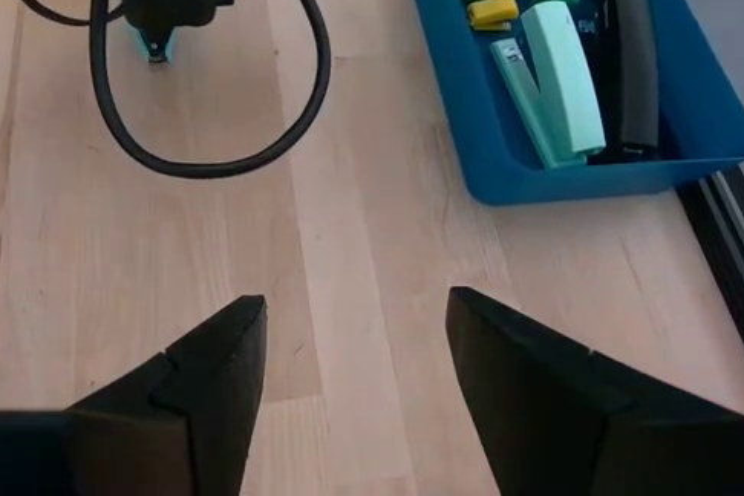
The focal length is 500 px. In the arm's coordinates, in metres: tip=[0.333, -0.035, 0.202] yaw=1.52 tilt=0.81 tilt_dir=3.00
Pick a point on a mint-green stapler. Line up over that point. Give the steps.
Mint-green stapler: at (564, 75)
Spot straight below the gripper: (293, 402)
Gap right in the picture ≈ 0.184 m
Gap up in the picture ≈ 0.215 m
Picture right, in the arm's axes = (cos(yaw), sin(yaw)) = (cos(1.52), sin(1.52)) = (0.051, 0.999)
Picture up, in the arm's axes = (-sin(yaw), cos(yaw)) = (-0.999, 0.051)
Move = gap right * picture right + gap up * picture up = 0.184 * (0.051, 0.999) + 0.215 * (-0.999, 0.051) = (-0.205, 0.195) m
Target = tip + move = (0.333, -0.035) + (-0.205, 0.195) = (0.128, 0.160) m
Distance to move = sqrt((-0.205)^2 + 0.195^2) = 0.283 m
Already lined up (within 0.02 m)? 0.283 >= 0.02, so no
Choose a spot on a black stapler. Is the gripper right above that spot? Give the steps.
Black stapler: at (626, 45)
Spot straight below the gripper: (293, 402)
Gap right in the picture ≈ 0.241 m
Gap up in the picture ≈ 0.249 m
Picture right, in the arm's axes = (cos(yaw), sin(yaw)) = (cos(1.52), sin(1.52)) = (0.051, 0.999)
Picture up, in the arm's axes = (-sin(yaw), cos(yaw)) = (-0.999, 0.051)
Move = gap right * picture right + gap up * picture up = 0.241 * (0.051, 0.999) + 0.249 * (-0.999, 0.051) = (-0.236, 0.253) m
Target = tip + move = (0.333, -0.035) + (-0.236, 0.253) = (0.097, 0.218) m
Distance to move = sqrt((-0.236)^2 + 0.253^2) = 0.346 m
Lined up (within 0.02 m)? 0.346 >= 0.02, so no
